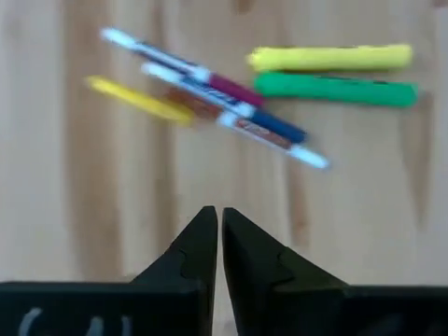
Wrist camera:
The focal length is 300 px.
To put the green marker at x=275, y=84 where the fat yellow marker at x=360, y=57 is, should it go right or left in the photo?
Right.
Is a gripper opening of 29 mm too small to fit around the green marker at x=275, y=84?
No.
